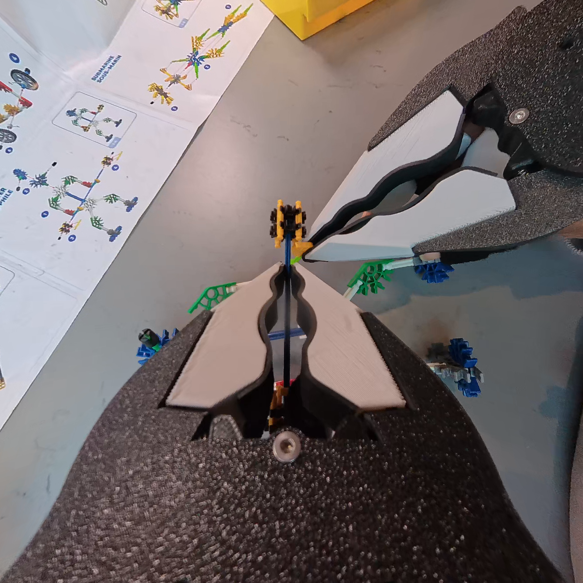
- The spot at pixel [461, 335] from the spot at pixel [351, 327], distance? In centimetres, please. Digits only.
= 15.5
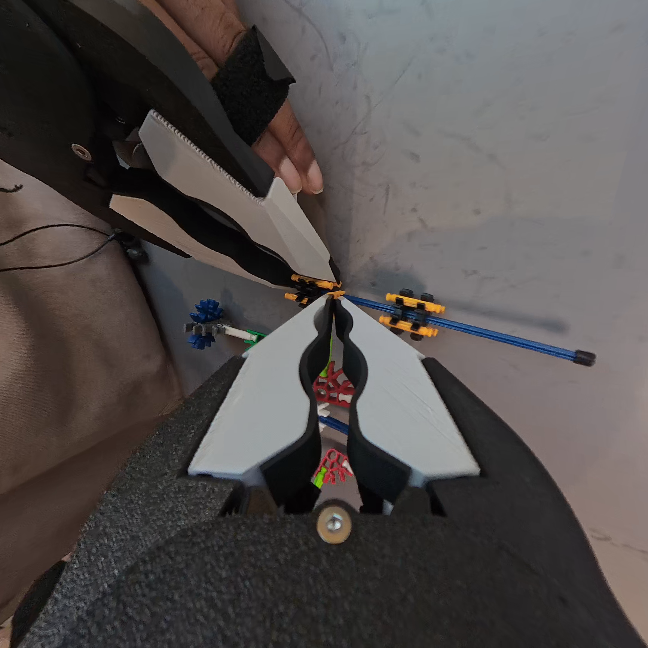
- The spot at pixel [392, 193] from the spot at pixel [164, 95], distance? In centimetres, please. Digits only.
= 9.4
